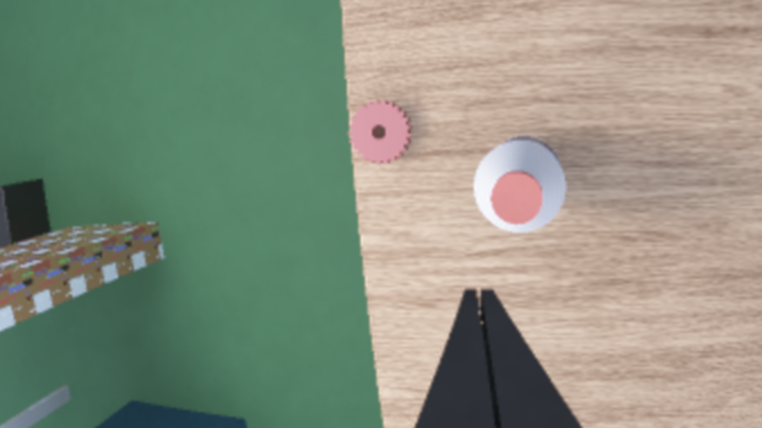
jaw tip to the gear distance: 35.6 centimeters
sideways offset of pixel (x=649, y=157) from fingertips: right by 17.3 centimeters
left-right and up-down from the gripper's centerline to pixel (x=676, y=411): right by 22.7 centimeters; down by 30.7 centimeters
